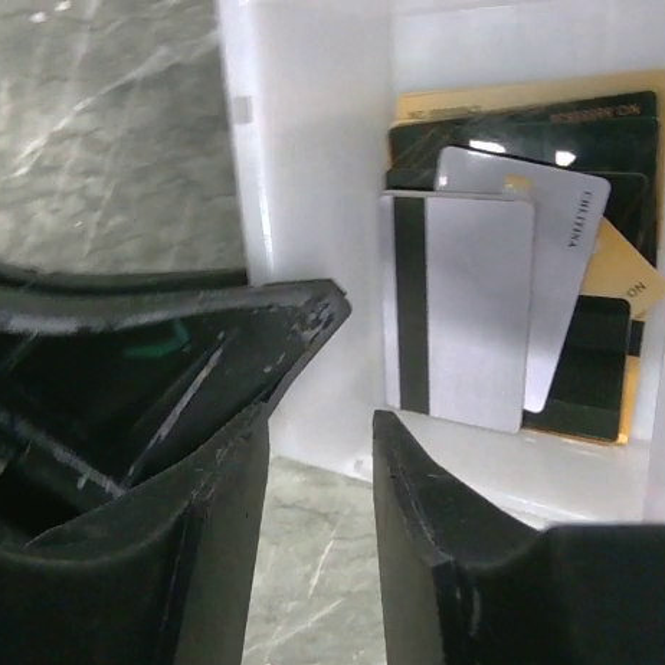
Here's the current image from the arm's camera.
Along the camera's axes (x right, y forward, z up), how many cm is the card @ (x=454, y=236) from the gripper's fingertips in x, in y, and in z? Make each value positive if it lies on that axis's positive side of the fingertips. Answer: [4.3, 5.7, 5.4]
